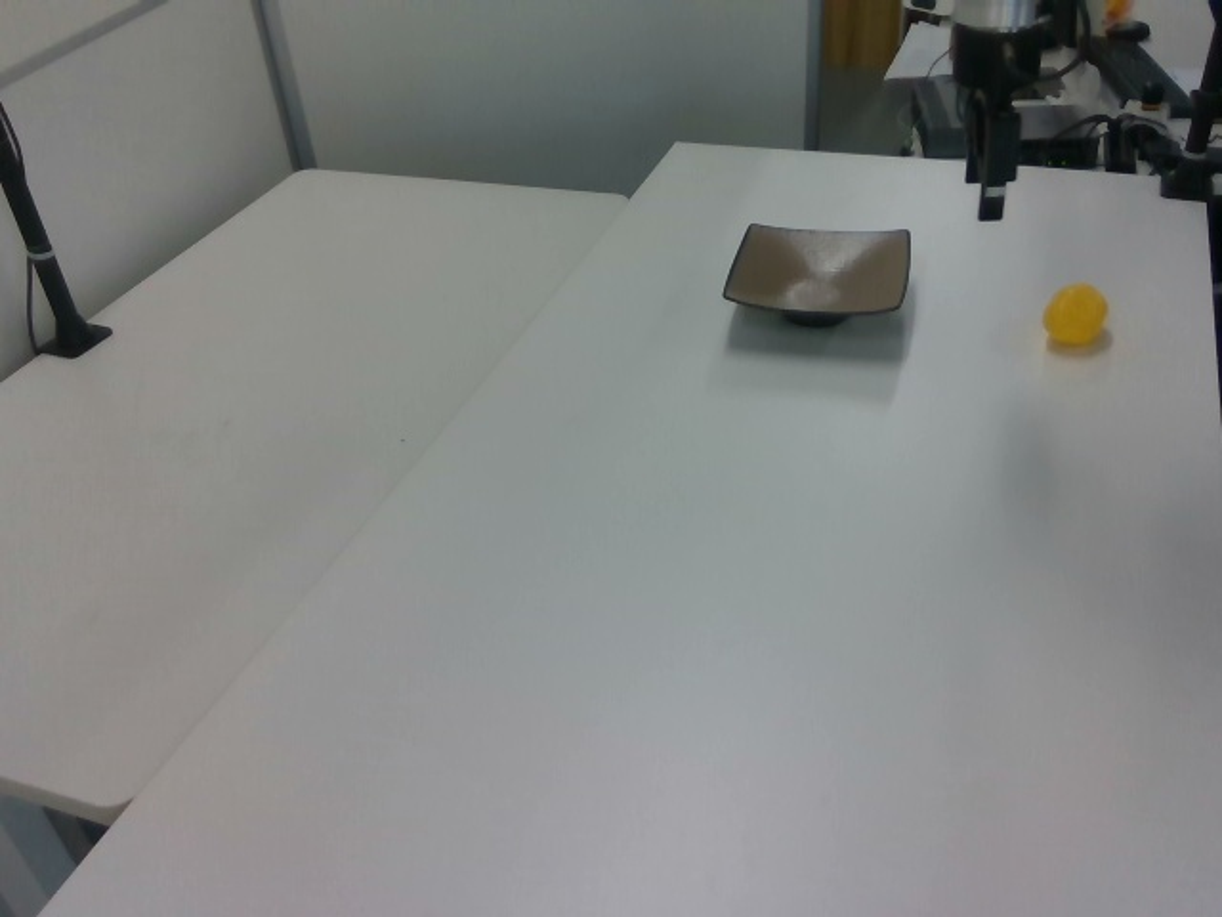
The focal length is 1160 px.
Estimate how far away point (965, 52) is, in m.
1.015
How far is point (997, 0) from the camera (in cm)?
96.8
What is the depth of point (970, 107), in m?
1.069
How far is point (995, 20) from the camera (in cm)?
97.7
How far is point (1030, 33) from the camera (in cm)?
100.7
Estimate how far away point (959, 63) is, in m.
1.027
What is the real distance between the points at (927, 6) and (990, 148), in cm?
14.1
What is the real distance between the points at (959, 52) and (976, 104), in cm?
6.3
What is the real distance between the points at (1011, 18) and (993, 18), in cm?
1.4
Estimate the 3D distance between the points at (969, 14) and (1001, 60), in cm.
4.8
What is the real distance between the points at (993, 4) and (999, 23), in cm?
1.7
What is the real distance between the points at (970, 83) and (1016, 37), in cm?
5.2
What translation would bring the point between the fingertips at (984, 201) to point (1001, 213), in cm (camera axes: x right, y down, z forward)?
0.1, 2.1, -4.6
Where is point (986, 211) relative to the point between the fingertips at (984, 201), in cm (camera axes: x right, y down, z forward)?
-1.5, 2.0, -5.3
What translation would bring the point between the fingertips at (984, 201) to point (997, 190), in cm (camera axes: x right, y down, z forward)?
-0.9, 0.4, -6.5
